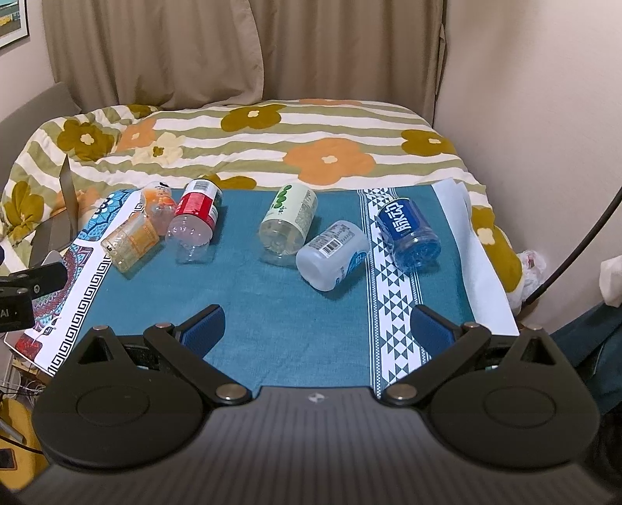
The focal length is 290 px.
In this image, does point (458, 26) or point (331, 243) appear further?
point (458, 26)

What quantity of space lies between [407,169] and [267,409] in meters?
0.890

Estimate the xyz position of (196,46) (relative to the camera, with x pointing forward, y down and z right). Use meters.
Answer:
(1.119, -0.951, -0.589)

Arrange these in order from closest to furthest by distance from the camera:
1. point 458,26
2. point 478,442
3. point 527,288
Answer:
point 478,442 → point 527,288 → point 458,26

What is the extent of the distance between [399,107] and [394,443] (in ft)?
4.879

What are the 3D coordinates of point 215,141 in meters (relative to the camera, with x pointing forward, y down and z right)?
(1.025, -0.369, -0.381)

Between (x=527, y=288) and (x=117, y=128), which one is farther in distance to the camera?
(x=117, y=128)

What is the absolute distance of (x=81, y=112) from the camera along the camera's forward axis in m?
1.230

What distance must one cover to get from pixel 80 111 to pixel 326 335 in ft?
6.390

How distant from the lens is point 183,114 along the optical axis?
1.183 metres

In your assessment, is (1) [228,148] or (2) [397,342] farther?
(1) [228,148]

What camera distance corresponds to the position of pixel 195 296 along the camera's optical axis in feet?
1.138

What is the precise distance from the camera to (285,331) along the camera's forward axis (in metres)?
0.316

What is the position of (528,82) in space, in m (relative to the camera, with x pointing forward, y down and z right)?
(0.615, -0.483, 0.659)

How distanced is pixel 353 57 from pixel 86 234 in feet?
4.542

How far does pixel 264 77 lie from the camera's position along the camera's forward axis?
4.210 feet

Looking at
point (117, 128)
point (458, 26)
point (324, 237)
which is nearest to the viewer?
point (324, 237)

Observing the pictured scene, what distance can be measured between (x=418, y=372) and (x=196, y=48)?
5.156 feet

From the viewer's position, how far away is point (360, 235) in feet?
1.138

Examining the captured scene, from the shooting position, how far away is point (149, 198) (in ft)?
1.330

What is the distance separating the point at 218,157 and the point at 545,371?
40.68 inches

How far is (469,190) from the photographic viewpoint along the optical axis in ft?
2.396

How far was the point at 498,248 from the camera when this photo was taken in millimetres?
547
